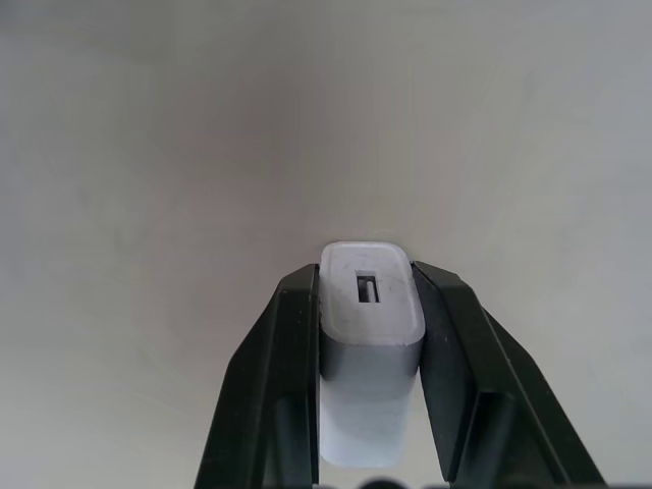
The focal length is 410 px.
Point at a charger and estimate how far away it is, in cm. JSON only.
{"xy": [370, 346], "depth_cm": 7.8}
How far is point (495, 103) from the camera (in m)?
0.087
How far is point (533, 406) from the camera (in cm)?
6.1
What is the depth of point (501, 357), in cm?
6.6
